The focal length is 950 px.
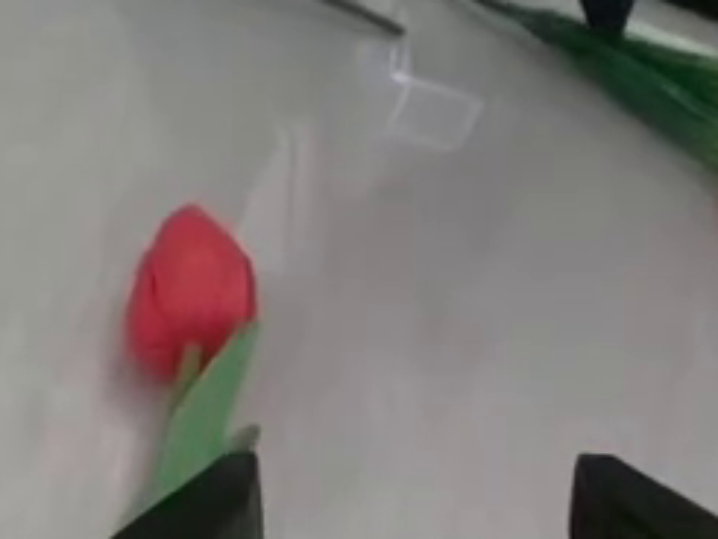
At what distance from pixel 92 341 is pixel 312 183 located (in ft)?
0.34

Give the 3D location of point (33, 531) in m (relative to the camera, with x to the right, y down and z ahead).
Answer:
(-0.071, 0.057, 0.201)

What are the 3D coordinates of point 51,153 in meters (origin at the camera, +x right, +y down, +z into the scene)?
(-0.092, -0.034, 0.282)

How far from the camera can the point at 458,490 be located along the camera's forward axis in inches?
9.99

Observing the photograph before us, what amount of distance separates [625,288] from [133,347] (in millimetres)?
188

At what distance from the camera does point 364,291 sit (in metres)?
0.29

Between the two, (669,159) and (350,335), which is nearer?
(350,335)

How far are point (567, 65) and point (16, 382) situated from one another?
12.08 inches

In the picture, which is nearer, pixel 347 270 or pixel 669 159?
pixel 347 270

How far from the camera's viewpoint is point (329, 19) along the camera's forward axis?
392 millimetres

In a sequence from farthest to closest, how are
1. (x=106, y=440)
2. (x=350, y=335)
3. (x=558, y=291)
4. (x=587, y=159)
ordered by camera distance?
(x=587, y=159), (x=558, y=291), (x=350, y=335), (x=106, y=440)

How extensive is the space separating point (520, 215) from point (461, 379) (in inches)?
3.60

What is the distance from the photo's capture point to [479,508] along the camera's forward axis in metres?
0.25

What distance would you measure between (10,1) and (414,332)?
6.98 inches

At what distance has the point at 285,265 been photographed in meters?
0.29

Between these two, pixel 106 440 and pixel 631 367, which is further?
pixel 631 367

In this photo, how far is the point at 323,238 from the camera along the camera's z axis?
0.993 ft

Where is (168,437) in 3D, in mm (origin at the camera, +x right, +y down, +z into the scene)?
(-43, 38, 209)

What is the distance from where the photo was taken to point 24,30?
1.034 ft

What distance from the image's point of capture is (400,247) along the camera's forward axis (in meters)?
0.31

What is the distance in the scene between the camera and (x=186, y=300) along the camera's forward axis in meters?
0.23

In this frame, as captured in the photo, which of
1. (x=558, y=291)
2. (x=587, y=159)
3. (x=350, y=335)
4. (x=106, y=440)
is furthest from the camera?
(x=587, y=159)

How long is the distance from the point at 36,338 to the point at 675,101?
30.3 centimetres
